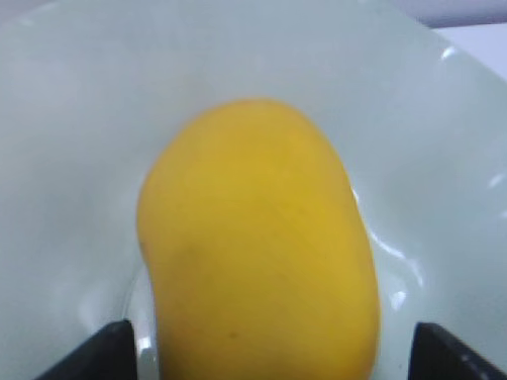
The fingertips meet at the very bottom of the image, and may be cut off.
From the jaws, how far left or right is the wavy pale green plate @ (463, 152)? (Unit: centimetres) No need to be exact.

right: 7

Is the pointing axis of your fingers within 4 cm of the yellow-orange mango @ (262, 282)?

yes

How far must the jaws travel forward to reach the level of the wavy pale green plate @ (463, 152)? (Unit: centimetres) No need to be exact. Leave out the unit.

7

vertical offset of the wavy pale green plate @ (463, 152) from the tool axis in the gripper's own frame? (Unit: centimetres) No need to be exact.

up: 4

